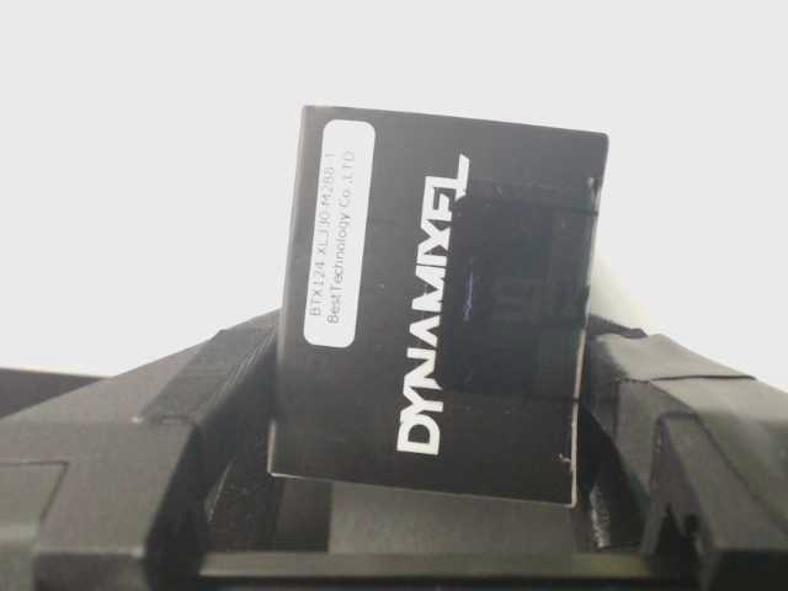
**Would a 10 cm slot accommodate the box at (434, 319) widthwise?**
Yes

